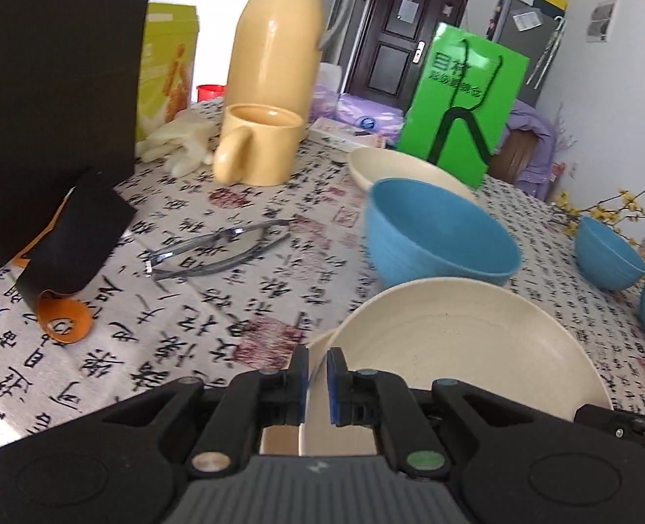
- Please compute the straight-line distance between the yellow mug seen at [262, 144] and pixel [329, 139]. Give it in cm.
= 24.2
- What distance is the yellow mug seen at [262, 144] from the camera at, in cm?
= 39.9
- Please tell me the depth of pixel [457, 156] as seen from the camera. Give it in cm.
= 64.3
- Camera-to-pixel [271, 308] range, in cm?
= 27.7
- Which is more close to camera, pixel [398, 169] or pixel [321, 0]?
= pixel [321, 0]
